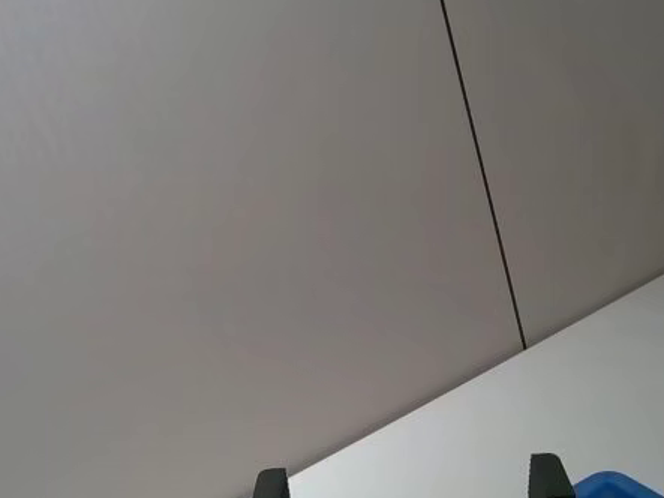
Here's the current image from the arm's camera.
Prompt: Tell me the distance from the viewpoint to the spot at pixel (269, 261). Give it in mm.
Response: 525 millimetres

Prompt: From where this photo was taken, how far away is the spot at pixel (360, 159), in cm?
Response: 55.1 centimetres

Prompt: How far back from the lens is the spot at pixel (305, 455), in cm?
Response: 55.5 centimetres

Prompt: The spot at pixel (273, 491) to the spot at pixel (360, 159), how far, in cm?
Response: 41.3 centimetres

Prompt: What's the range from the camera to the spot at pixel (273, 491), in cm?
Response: 16.9 centimetres

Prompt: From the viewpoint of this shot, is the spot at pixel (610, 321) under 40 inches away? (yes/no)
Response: Yes

